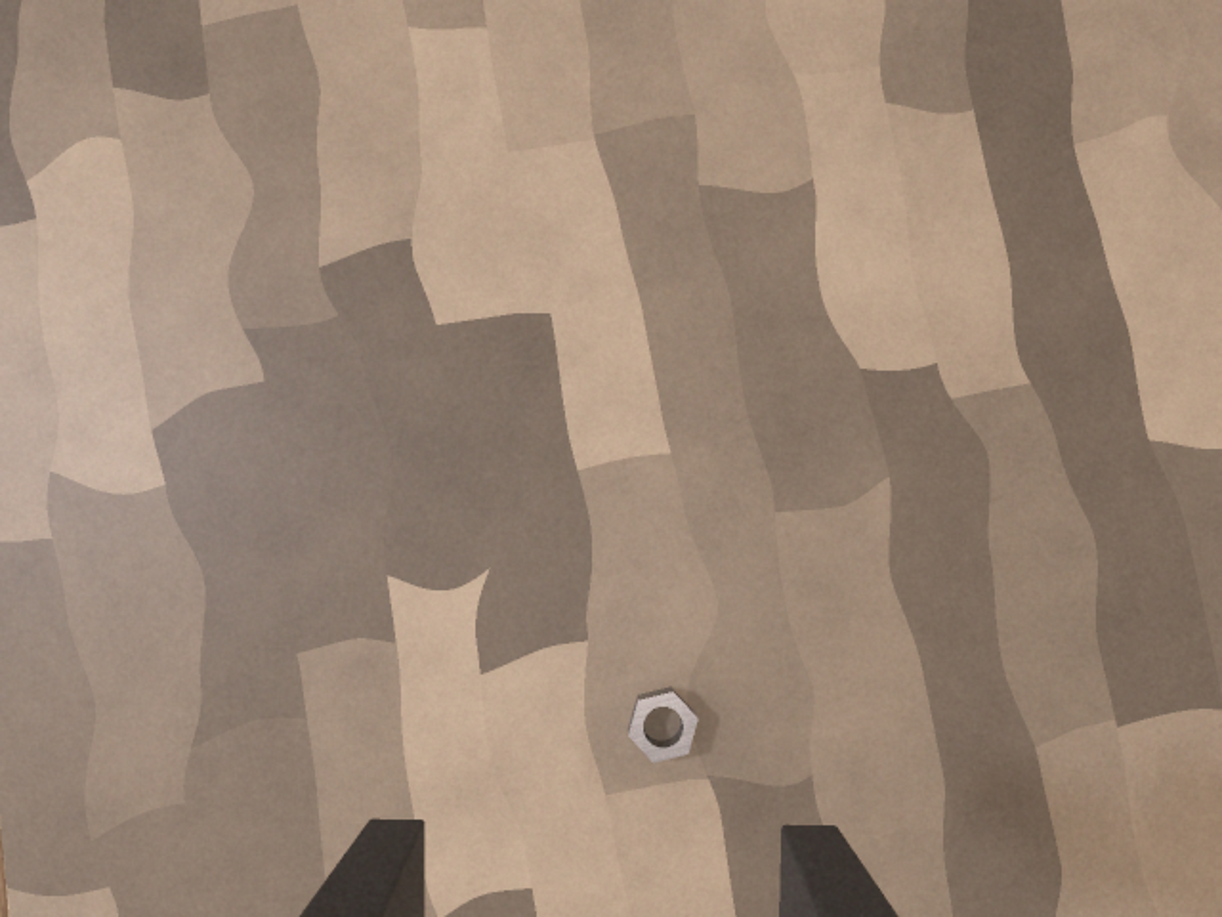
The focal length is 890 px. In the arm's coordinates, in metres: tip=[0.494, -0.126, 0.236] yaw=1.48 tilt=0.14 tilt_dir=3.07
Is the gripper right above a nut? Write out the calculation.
Nut: at (667, 746)
Where the gripper would land: (607, 679)
Error right in the image ≈ 0.025 m
Error up in the image ≈ -0.025 m
Image right, in the arm's axes = (cos(yaw), sin(yaw)) = (cos(1.48), sin(1.48)) = (0.091, 0.996)
Image up, in the arm's axes = (-sin(yaw), cos(yaw)) = (-0.996, 0.091)
Move = error right · image right + error up · image up = 0.025 · (0.091, 0.996) + (-0.025) · (-0.996, 0.091) = (0.027, 0.023) m
Goal = tip + move = (0.494, -0.126) + (0.027, 0.023) = (0.521, -0.103) m
Length of the move = √(0.027² + 0.023²) = 0.035 m
Lined up (within 0.02 m)? 0.035 ≥ 0.02, so no
